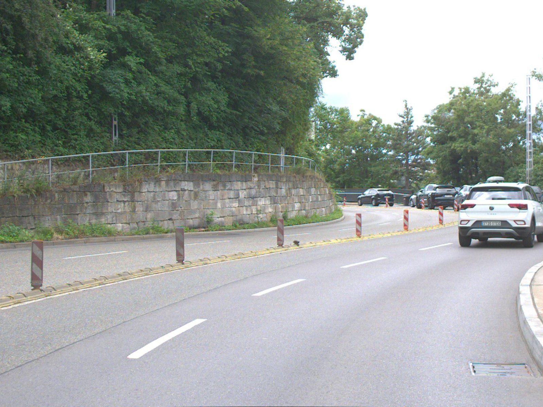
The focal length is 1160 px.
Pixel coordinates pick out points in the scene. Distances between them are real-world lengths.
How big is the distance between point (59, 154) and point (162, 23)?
6.94 metres

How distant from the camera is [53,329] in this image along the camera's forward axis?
12.1 meters

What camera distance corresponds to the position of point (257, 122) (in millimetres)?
46413

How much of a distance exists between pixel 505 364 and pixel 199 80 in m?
31.7

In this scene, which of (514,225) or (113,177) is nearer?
(514,225)

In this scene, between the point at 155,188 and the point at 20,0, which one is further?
the point at 155,188

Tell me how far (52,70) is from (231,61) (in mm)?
12113

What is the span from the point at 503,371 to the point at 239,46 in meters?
34.5

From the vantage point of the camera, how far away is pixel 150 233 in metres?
34.1

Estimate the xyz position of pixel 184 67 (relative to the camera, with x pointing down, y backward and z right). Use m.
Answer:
(-4.63, -39.76, -2.97)

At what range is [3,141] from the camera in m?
31.5

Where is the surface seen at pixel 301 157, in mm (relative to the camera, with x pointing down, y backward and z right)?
(-2224, -56354, 1442)

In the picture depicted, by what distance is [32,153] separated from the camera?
3235 cm

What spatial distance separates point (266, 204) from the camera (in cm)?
4320

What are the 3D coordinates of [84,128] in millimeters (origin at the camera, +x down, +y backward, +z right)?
(-2267, -35162, -5666)

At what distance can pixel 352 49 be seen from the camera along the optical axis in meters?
53.5

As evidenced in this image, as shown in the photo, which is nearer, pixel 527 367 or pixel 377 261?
pixel 527 367

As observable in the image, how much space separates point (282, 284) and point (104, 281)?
2759mm

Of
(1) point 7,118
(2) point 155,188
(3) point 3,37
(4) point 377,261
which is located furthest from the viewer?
(2) point 155,188

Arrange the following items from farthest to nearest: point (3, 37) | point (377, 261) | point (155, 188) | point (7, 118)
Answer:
point (155, 188)
point (7, 118)
point (3, 37)
point (377, 261)

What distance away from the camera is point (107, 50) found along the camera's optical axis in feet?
118

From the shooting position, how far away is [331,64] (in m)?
52.8

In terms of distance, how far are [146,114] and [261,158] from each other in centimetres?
1021
